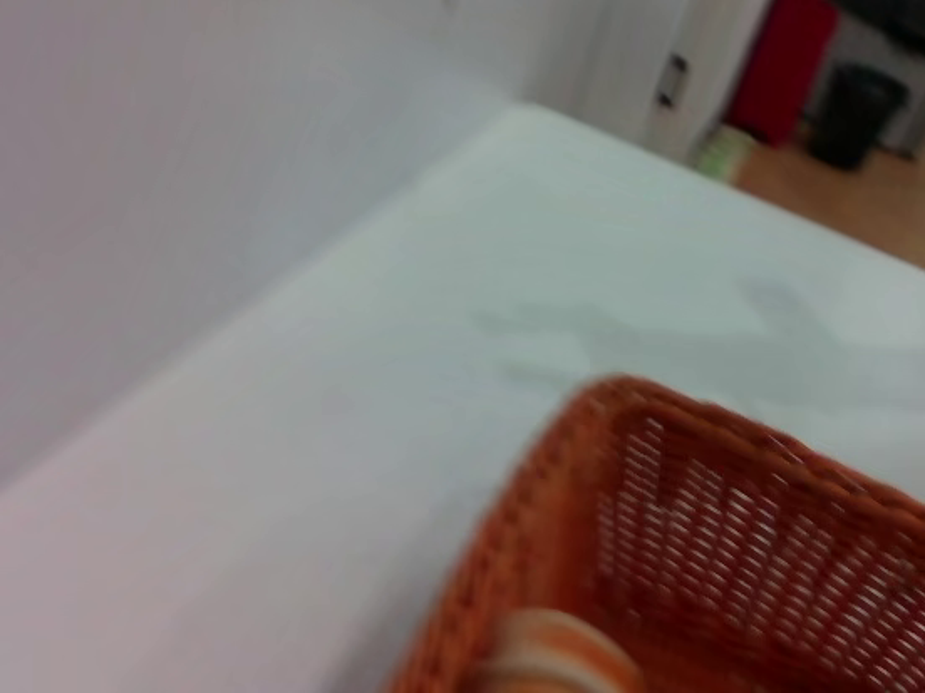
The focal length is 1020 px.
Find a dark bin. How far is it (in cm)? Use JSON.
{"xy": [855, 118], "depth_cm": 267.9}
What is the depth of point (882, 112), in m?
2.667
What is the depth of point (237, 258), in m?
0.490
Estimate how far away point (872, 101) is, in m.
2.643
